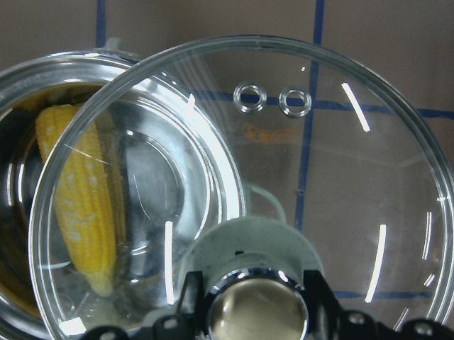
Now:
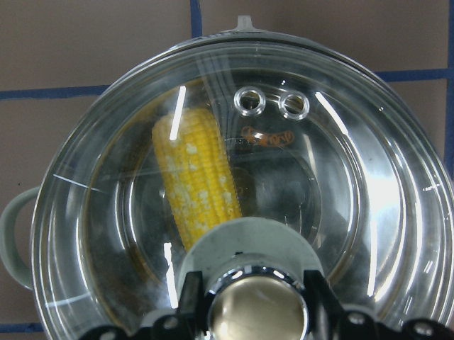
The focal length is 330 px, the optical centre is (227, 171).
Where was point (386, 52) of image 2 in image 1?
[258, 79]
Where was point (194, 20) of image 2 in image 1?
[99, 30]
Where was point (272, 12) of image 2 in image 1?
[167, 32]
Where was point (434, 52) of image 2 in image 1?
[297, 84]
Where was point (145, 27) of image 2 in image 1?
[55, 29]
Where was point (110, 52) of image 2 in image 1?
[22, 46]
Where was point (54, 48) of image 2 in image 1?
out of view
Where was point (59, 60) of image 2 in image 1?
out of view
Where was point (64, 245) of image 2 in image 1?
out of view
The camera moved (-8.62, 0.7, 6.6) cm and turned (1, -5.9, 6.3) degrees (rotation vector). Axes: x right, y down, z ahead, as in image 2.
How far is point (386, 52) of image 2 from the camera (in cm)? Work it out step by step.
Match in image 1: (258, 79)
Lens distortion: small
Without the rotation = (258, 79) rotated by (-1, 5.9, -6.3) degrees = (282, 79)
Shift in x = 282 - 386 = -104 px
Pixels from centre = 282 - 227 = 55 px
Depth = (focal length * move right - pixels from centre * move ahead) / shift = (330 * (-8.62) - 55 * 6.6) / (-104) = (-2844.6 - 363) / (-104) = -3207.6 / (-104) = 30.8 cm
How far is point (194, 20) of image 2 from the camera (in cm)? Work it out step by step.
Match in image 1: (99, 30)
Lens distortion: small
Without the rotation = (99, 30) rotated by (-1, 5.9, -6.3) degrees = (124, 54)
Shift in x = 124 - 194 = -70 px
Pixels from centre = 124 - 227 = -103 px
Depth = (focal length * move right - pixels from centre * move ahead) / shift = (330 * (-8.62) - (-103) * 6.6) / (-70) = (-2844.6 - (-679.8)) / (-70) = -2164.8 / (-70) = 30.9 cm
